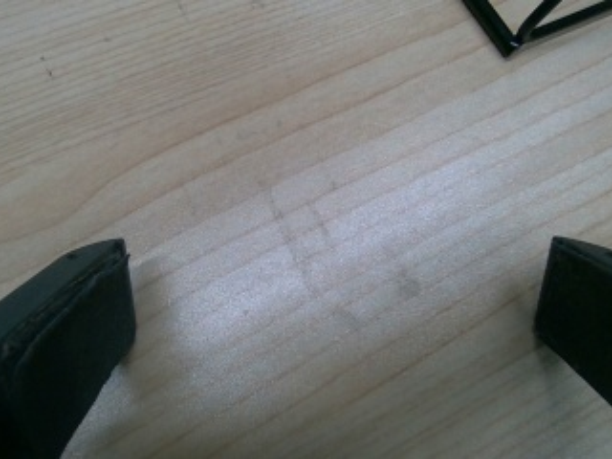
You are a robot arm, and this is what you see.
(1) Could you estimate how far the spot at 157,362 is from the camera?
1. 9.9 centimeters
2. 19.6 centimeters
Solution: 1
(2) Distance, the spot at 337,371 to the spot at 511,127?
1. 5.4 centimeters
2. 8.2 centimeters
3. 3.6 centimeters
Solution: 2
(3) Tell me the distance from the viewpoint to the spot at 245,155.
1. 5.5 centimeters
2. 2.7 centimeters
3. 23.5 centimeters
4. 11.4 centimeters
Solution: 4
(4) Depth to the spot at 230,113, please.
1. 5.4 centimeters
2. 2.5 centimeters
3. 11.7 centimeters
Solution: 3
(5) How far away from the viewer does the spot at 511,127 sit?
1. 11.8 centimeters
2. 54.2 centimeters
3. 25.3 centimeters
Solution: 1
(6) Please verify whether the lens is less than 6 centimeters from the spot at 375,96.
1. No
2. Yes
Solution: 1
